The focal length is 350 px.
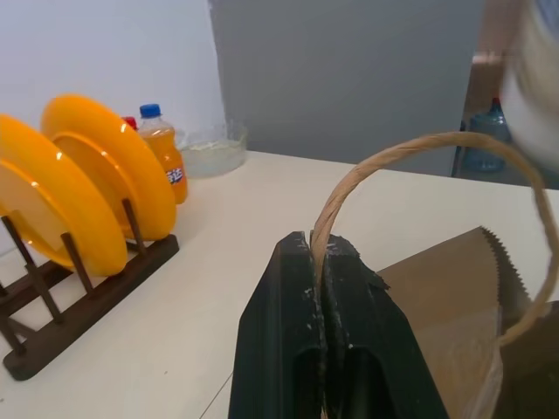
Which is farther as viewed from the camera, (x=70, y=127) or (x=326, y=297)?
(x=70, y=127)

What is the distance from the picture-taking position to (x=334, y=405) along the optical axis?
0.208 feet

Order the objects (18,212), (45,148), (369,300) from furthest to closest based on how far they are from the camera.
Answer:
(18,212), (45,148), (369,300)

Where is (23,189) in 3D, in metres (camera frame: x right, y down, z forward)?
(-0.219, -0.018, 0.291)

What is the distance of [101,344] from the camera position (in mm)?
317

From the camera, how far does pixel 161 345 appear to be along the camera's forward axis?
1.021ft

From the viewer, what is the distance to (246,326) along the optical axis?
65 mm

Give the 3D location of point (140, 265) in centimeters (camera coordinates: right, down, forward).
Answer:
(-15.7, 6.2, 38.8)

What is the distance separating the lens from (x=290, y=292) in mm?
67

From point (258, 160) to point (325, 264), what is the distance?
24.92 inches

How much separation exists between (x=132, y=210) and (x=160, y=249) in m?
0.07

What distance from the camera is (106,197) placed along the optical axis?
1.223 feet

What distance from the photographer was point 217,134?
0.73 metres

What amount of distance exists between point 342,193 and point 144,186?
299 mm

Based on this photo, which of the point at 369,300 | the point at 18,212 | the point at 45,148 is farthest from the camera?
the point at 18,212

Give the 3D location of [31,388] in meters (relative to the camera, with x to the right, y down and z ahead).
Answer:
(-0.207, 0.148, 0.283)

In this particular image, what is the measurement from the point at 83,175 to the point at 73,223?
0.04 metres

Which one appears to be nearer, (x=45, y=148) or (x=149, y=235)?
(x=45, y=148)

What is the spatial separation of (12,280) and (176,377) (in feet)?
0.87

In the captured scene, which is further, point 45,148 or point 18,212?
point 18,212

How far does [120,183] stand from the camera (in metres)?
0.35

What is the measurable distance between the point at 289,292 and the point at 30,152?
288 millimetres

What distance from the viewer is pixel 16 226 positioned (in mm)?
353
